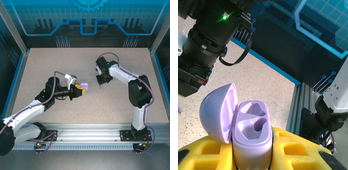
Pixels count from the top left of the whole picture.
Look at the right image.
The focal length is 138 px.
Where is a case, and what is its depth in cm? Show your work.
Location: (252, 136)
Edges: (212, 91), (270, 156)
Apparent size = √((270 - 212)² + (156 - 91)²) = 87 px
True size ≈ 4.6 cm
Distance from the camera = focal length · true size / apparent size = 138 · 4.6 / 87 = 7.3 cm
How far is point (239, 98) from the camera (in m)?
0.438
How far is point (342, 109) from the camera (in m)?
0.358
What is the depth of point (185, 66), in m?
0.218
